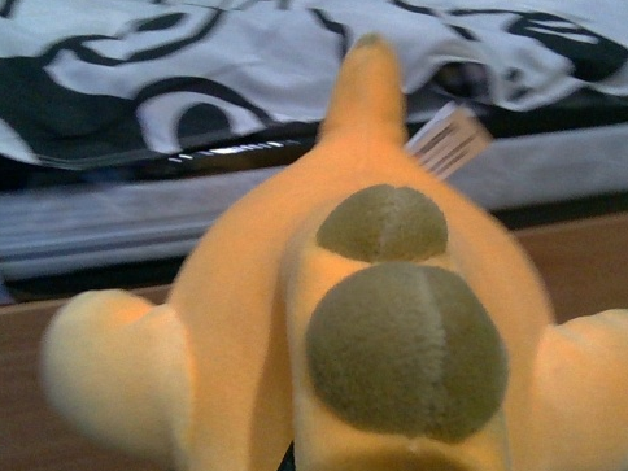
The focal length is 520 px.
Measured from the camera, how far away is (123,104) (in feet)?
0.872

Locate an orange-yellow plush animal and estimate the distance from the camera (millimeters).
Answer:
[241,319], 125 millimeters

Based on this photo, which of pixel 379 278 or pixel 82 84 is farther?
pixel 82 84

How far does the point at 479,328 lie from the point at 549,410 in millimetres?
83

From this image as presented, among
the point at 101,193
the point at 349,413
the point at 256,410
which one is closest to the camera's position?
the point at 349,413

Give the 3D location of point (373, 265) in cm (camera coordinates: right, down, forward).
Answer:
(0.8, 0.4, 6.8)

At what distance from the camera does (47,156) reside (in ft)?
0.791

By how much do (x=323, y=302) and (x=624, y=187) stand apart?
0.332 meters

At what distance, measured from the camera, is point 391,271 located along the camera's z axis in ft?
0.214

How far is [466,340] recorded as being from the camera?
0.194ft

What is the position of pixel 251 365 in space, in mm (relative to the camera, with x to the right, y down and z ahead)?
(-14, 30, 119)

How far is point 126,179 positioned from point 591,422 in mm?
216

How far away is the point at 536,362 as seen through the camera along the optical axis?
131mm

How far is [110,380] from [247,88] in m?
0.184

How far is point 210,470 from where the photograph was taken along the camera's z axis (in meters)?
0.115

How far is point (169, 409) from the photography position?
125mm

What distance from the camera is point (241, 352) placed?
12.2 centimetres

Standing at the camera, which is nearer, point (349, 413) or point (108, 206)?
point (349, 413)
